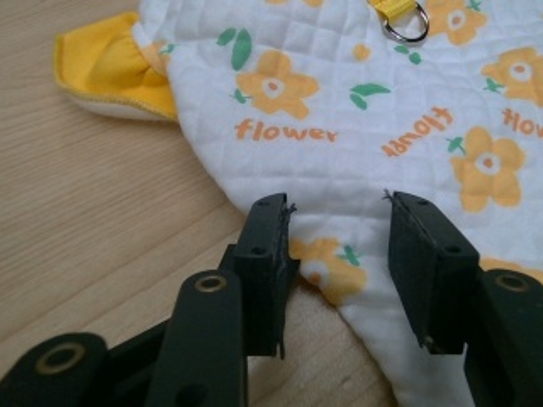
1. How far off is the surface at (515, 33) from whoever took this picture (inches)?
5.8
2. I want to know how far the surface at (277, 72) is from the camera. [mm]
133
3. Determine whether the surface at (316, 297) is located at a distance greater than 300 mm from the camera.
nope
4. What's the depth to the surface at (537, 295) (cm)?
6.1
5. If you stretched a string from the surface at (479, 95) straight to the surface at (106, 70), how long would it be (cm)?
13.8
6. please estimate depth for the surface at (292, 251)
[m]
0.101
